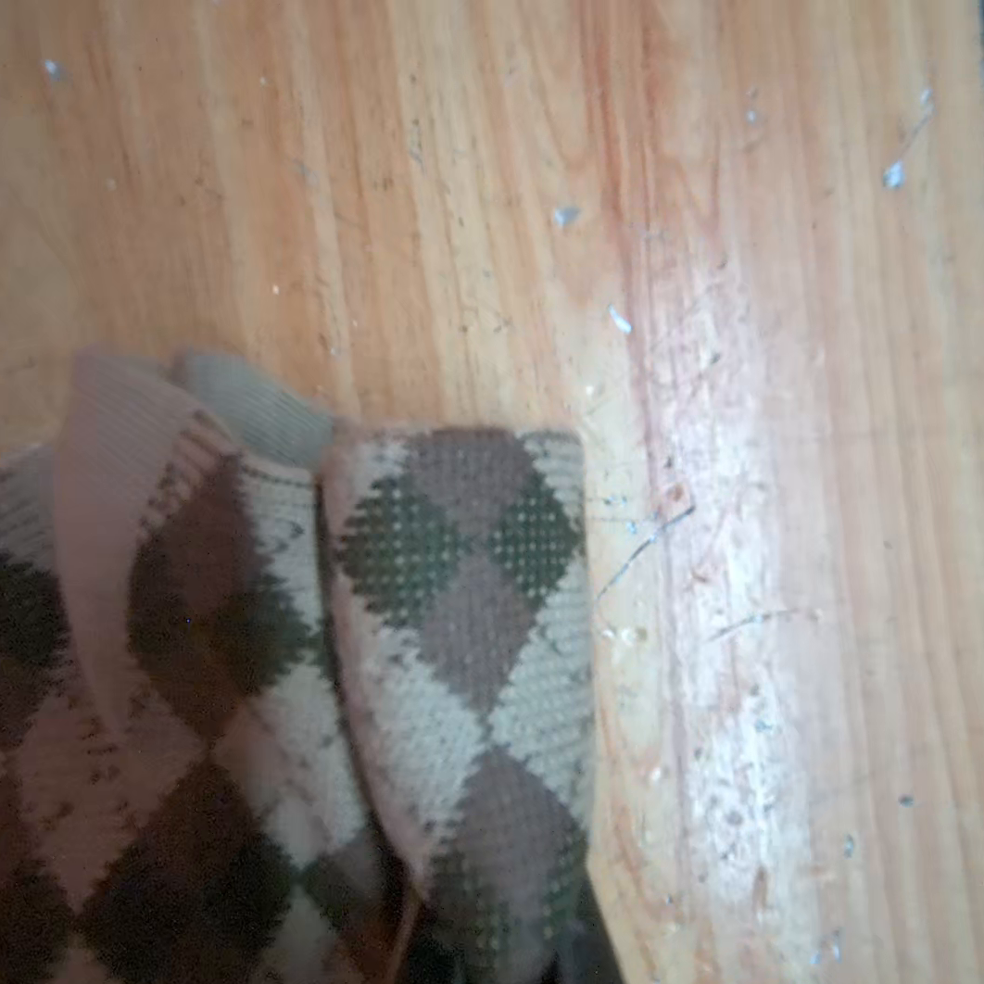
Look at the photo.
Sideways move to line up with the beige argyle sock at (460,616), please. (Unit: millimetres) Probably 3 mm to the left.
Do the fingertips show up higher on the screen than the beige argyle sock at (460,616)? No.
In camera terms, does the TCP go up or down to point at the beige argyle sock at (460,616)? Move up in the image.
